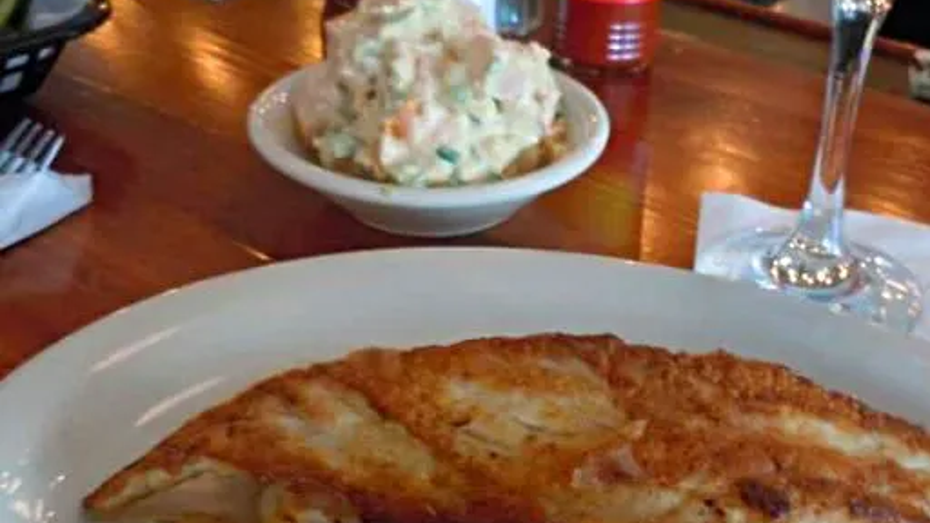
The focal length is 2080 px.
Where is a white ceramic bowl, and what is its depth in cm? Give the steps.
Position in the image: (425, 198)
Opposite edges: (255, 148), (585, 169)
Size in pixels = √((585 − 255)² + (169 − 148)²) = 331 px
Actual size ≈ 9.6 cm
Distance = focal length × actual size / size in pixels = 2080 × 9.6 / 331 = 60.3 cm
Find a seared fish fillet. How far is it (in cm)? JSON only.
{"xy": [620, 453], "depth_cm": 48.0}
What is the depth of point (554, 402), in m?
0.498
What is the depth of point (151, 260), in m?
0.604
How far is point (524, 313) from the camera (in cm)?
56.1
